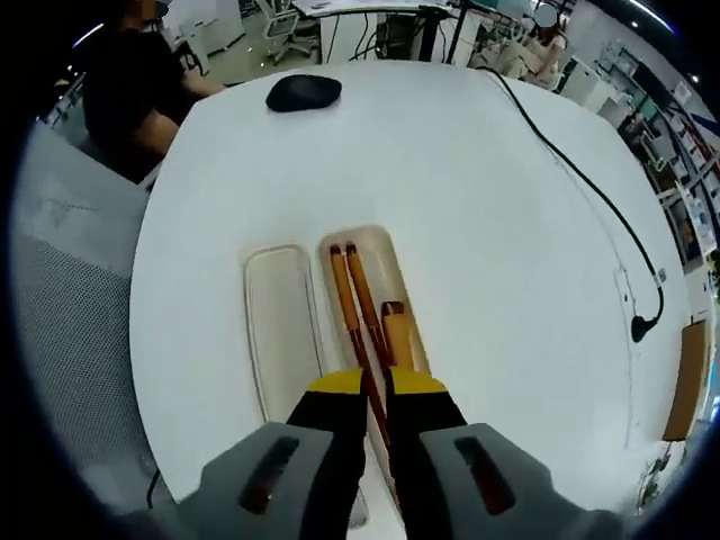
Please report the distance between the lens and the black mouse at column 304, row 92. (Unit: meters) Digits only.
0.231
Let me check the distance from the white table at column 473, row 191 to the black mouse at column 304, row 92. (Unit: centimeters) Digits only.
23.1
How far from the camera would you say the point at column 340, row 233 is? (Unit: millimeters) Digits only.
185
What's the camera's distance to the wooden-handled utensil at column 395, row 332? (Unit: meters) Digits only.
0.151
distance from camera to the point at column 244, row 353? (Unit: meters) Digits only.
0.148
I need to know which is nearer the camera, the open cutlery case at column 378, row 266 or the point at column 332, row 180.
open cutlery case at column 378, row 266
